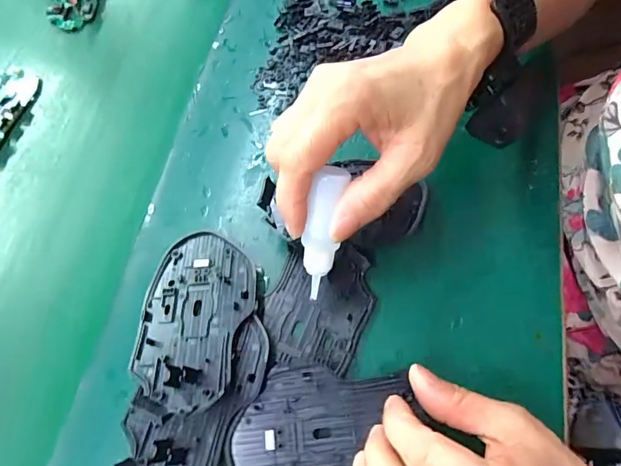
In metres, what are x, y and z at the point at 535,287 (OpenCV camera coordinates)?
(0.152, 0.037, 0.282)

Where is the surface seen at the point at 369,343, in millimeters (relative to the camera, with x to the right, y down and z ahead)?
(38, 70, 272)

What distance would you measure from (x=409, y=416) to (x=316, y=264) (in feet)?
0.290

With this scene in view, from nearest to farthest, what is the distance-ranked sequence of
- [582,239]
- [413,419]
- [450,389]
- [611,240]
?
[413,419] < [450,389] < [611,240] < [582,239]

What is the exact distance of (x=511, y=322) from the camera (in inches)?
10.82

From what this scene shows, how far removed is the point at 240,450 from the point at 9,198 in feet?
0.854

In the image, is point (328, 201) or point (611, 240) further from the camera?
point (611, 240)

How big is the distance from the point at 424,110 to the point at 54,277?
286 millimetres

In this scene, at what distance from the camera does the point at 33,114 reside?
36.8cm

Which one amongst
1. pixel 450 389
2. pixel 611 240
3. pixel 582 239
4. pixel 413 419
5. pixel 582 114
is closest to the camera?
pixel 413 419

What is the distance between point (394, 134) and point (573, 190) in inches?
8.39

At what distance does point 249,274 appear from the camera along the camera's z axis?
0.281 metres

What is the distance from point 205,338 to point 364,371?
10.0 centimetres

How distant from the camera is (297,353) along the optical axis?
0.890ft

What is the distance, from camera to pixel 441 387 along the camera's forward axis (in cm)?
22.9

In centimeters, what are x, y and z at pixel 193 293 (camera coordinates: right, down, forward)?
(-7.6, 3.9, 28.2)

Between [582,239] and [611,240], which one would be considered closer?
[611,240]

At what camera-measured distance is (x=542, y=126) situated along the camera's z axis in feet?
1.063

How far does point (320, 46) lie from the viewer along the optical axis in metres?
0.357

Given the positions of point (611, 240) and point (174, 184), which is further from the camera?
point (174, 184)

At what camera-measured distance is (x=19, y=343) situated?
1.021ft

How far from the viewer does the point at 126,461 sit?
25.1cm

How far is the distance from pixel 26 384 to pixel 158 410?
0.116m
